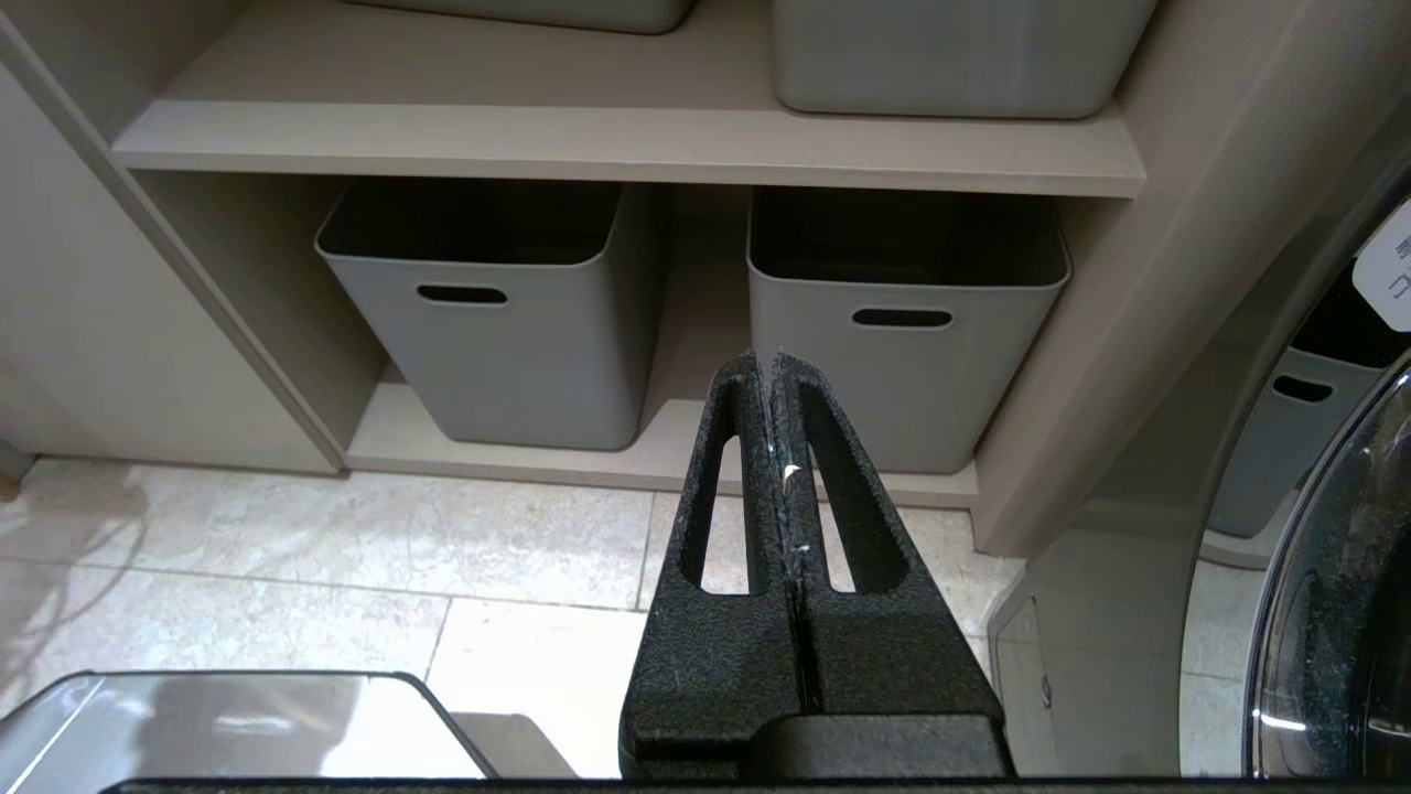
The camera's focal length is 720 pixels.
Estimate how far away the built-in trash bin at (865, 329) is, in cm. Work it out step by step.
Physical size ≈ 23.0 cm
Edge pixels: (751, 325), (1033, 336)
Size in the image = √((1033 − 751)² + (336 − 325)²) = 282 px
Depth = focal length × physical size ÷ size in the image = 720 × 23.0 ÷ 282 = 58.7 cm
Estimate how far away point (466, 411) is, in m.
0.765
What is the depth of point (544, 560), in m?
0.780
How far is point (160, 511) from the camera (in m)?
0.825
